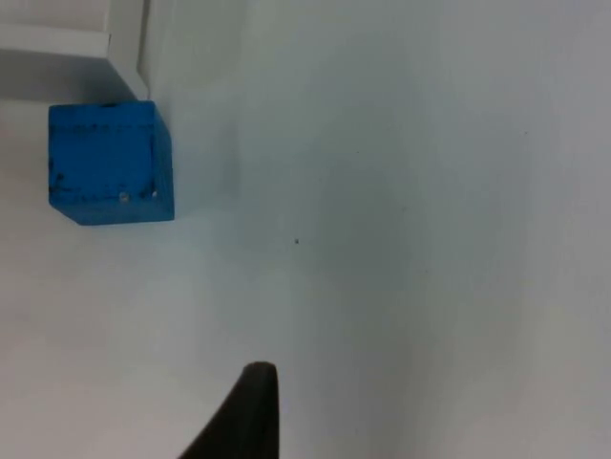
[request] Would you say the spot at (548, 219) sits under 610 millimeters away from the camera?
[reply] yes
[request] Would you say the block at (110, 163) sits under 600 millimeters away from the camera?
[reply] yes
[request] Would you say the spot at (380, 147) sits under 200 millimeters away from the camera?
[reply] no
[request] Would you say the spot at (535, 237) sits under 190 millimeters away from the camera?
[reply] no
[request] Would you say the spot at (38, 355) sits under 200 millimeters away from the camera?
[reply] no
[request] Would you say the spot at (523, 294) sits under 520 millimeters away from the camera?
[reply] yes
